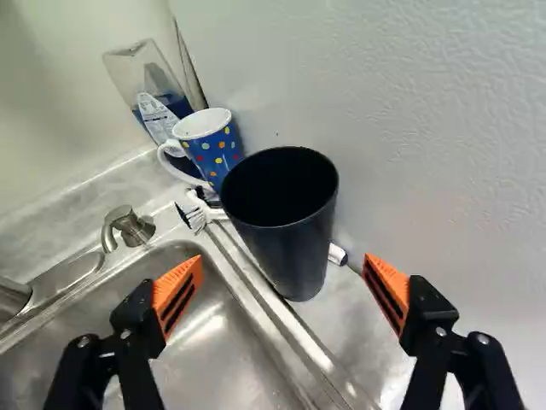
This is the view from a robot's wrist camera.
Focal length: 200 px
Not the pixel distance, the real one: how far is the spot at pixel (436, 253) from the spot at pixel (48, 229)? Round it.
about 55cm
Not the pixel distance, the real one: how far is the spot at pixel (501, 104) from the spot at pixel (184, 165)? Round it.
about 39cm
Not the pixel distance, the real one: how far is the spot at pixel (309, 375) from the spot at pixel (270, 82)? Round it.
about 30cm
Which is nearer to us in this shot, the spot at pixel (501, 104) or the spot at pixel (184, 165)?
the spot at pixel (501, 104)
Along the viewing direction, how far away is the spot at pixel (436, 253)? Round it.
about 16cm
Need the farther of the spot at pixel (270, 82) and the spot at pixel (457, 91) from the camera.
the spot at pixel (270, 82)
